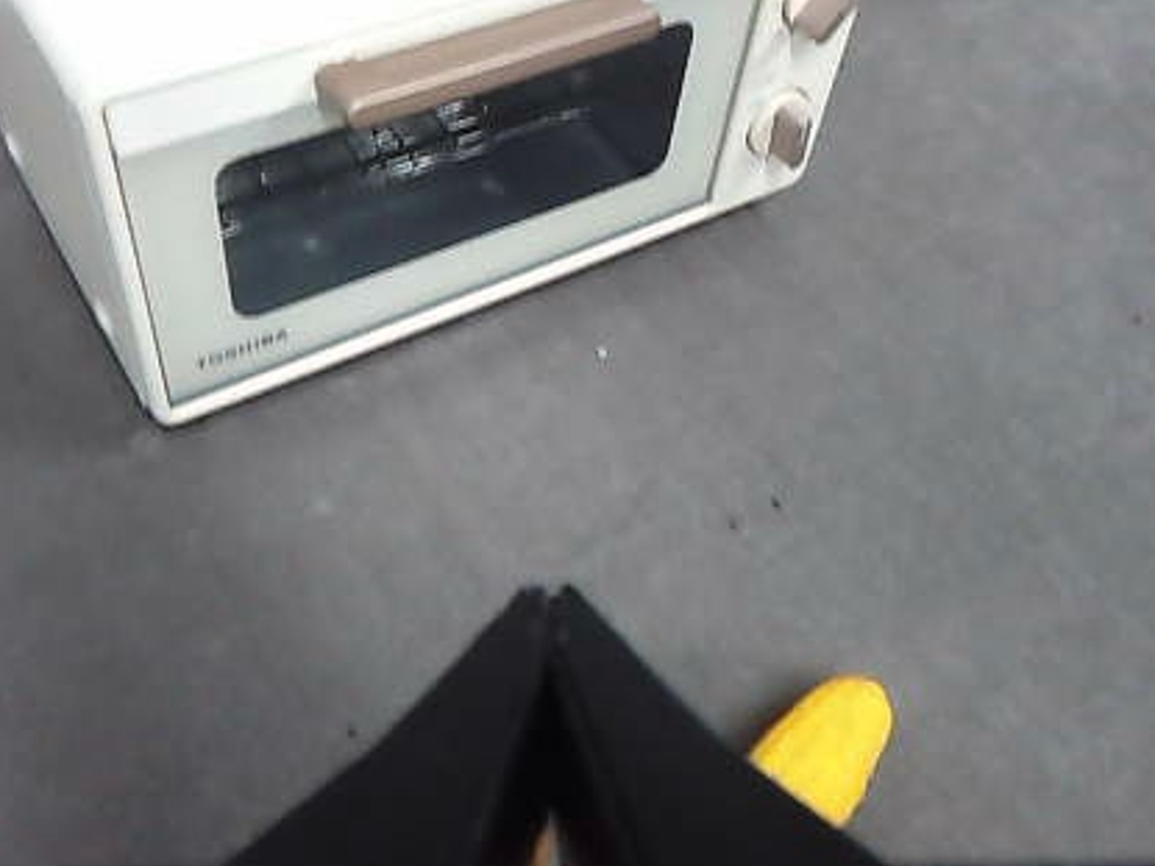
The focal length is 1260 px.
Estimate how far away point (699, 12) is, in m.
0.544
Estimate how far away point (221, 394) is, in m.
0.557
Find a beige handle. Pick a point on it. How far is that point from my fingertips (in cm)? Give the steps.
Where the fingertips would meet: pixel (556, 678), depth ≈ 12.3 cm
Beige handle: pixel (399, 82), depth ≈ 44.7 cm
Forward = object depth - fingertip depth = 44.7 - 12.3 = 32.4 cm
Right of the fingertips ≈ -5.3 cm
Down from the fingertips ≈ -13.3 cm
Distance = √(forward² + right² + down²) = √(32.4² + (-5.3)² + (-13.3)²) = 35.4 cm
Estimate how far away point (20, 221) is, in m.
0.667
